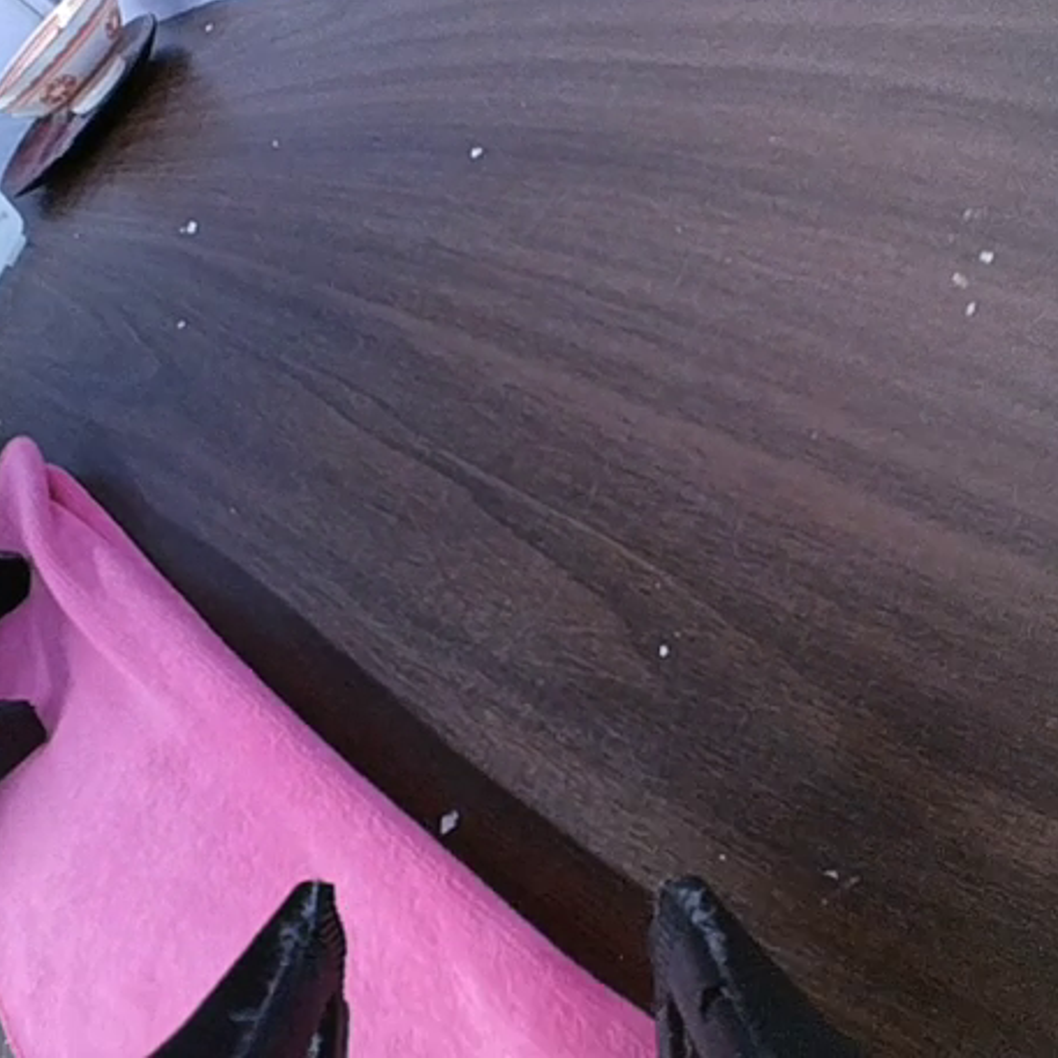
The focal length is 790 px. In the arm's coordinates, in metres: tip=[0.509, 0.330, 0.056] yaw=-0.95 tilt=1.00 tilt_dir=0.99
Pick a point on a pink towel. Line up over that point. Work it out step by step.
Pink towel: at (133, 855)
Spot straight below the gripper: (611, 904)
Offset right in the picture: about -0.117 m
Offset up in the picture: about 0.006 m
Picture right, in the arm's axes = (cos(yaw), sin(yaw)) = (cos(-0.95), sin(-0.95)) = (0.582, -0.813)
Picture up, in the arm's axes = (-sin(yaw), cos(yaw)) = (0.813, 0.582)
Move = offset right * picture right + offset up * picture up = -0.117 * (0.582, -0.813) + 0.006 * (0.813, 0.582) = (-0.063, 0.099) m
Goal = tip + move = (0.509, 0.330) + (-0.063, 0.099) = (0.446, 0.429) m
Length of the move = sqrt((-0.063)^2 + 0.099^2) = 0.117 m
Lined up to begin with (within 0.02 m)? 0.117 >= 0.02, so no
